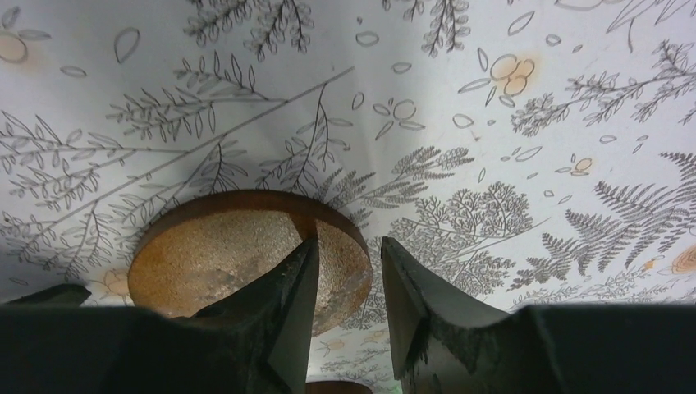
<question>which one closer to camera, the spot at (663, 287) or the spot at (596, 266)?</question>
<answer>the spot at (596, 266)</answer>
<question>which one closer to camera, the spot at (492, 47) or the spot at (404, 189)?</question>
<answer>the spot at (492, 47)</answer>
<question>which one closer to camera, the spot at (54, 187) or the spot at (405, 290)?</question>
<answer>the spot at (405, 290)</answer>
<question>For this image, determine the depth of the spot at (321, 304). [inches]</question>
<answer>approximately 7.1 in</answer>
